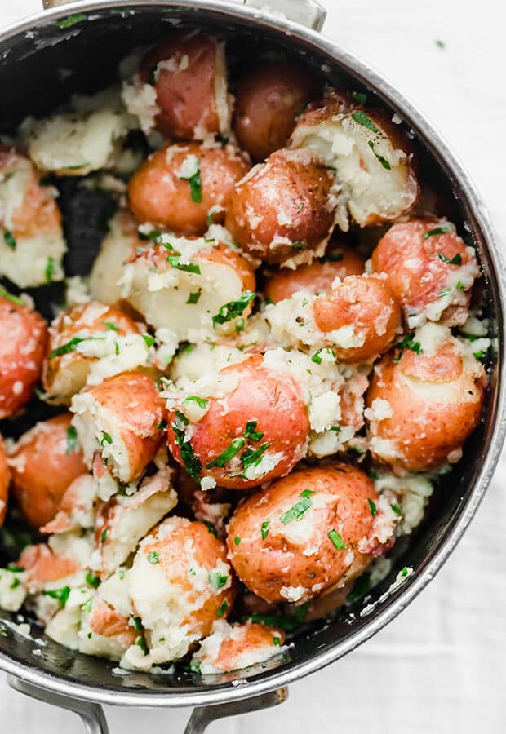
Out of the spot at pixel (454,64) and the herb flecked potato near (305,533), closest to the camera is the herb flecked potato near (305,533).
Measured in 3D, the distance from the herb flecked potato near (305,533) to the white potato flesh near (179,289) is 10.4 cm.
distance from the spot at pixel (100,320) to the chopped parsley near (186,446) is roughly 7.0 cm
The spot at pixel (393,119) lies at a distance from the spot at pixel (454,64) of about 9.2 cm.
